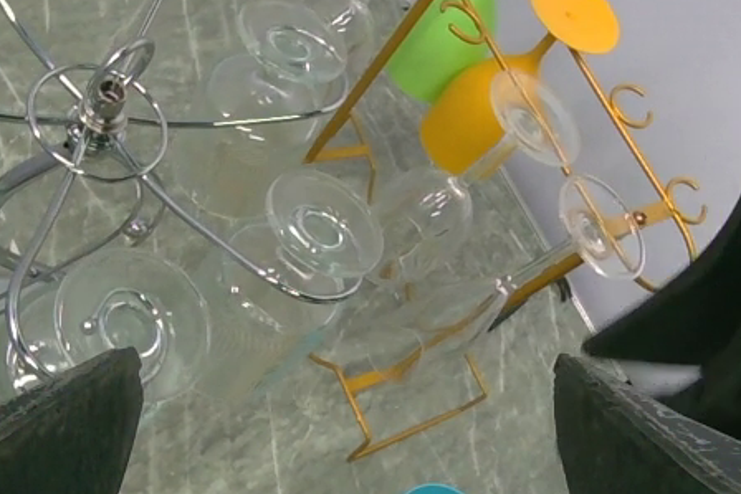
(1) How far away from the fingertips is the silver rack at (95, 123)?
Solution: 193 mm.
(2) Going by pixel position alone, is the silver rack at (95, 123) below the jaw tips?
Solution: No.
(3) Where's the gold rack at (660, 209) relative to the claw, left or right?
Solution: Right.
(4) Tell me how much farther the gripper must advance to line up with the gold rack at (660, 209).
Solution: 253 mm.
